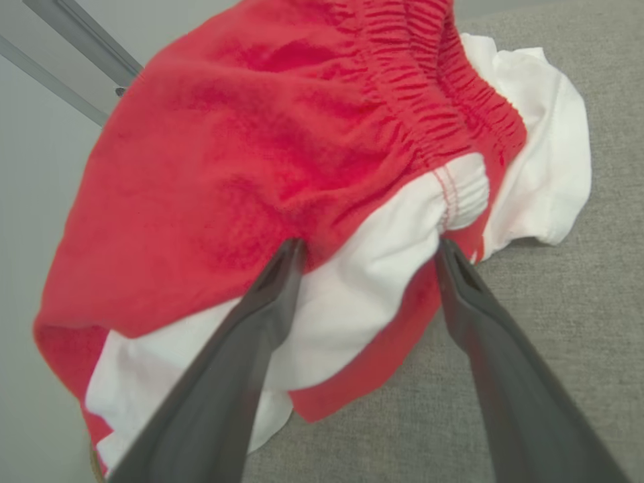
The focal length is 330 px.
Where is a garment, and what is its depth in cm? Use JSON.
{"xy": [264, 147], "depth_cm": 9.9}
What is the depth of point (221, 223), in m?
0.102
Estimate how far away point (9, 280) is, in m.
0.343
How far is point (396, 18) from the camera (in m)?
0.098
